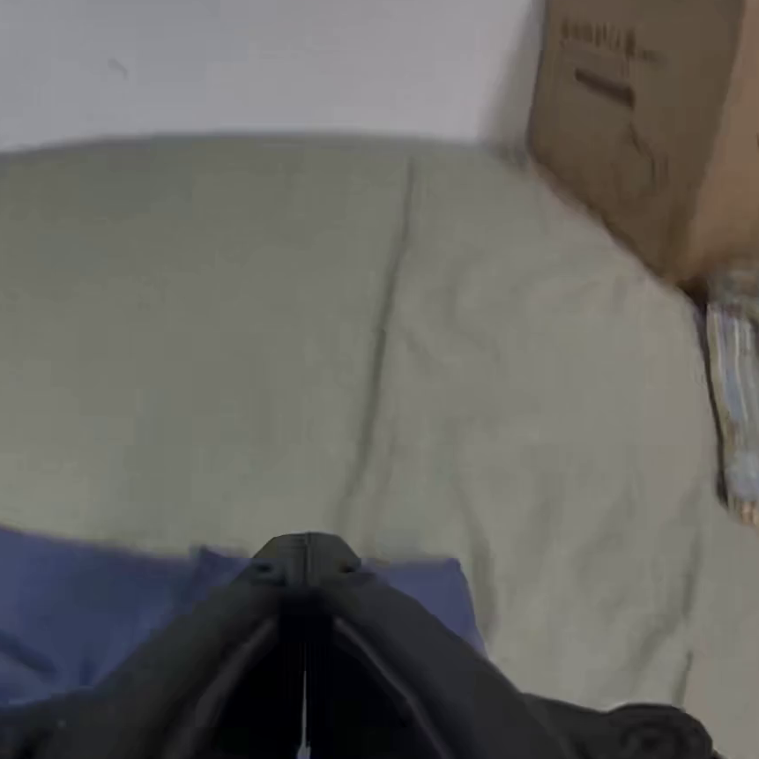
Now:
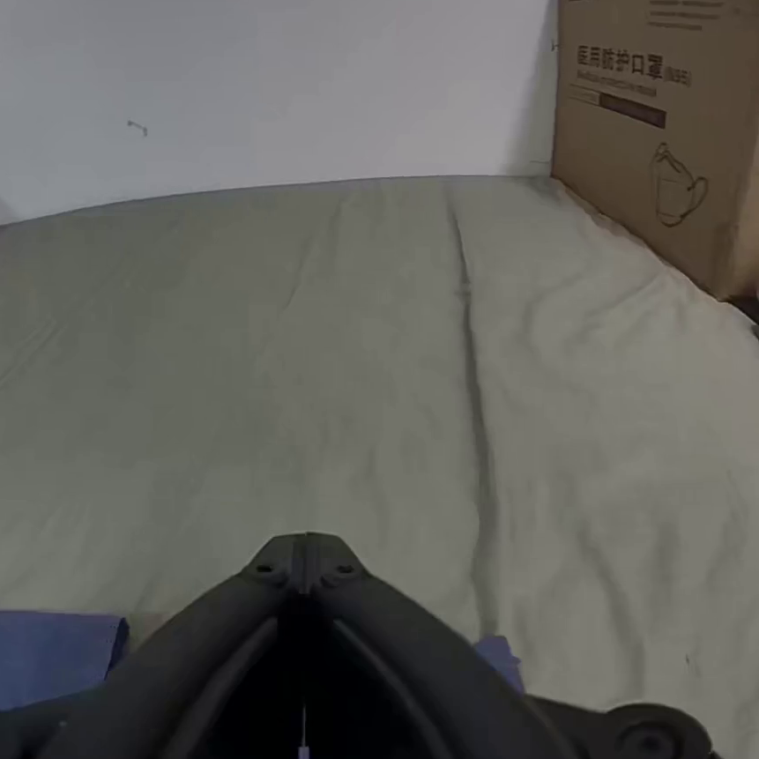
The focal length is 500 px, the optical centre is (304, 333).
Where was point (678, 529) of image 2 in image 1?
[562, 496]
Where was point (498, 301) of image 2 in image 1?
[432, 258]
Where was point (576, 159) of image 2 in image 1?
[549, 133]
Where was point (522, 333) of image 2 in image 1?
[447, 291]
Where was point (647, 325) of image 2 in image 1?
[581, 298]
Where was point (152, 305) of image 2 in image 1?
[104, 238]
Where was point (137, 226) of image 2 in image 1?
[106, 164]
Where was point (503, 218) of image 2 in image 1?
[462, 181]
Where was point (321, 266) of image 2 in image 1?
[269, 212]
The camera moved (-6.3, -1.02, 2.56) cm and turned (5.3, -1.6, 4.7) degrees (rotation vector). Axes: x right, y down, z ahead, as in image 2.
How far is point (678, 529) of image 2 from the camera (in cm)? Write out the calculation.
Match in image 1: (562, 496)
Lens distortion: too large to triangulate
Estimated depth ≈ 27.7 cm
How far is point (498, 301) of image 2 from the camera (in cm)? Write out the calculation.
Match in image 1: (432, 258)
Lens distortion: too large to triangulate
Estimated depth ≈ 55.7 cm
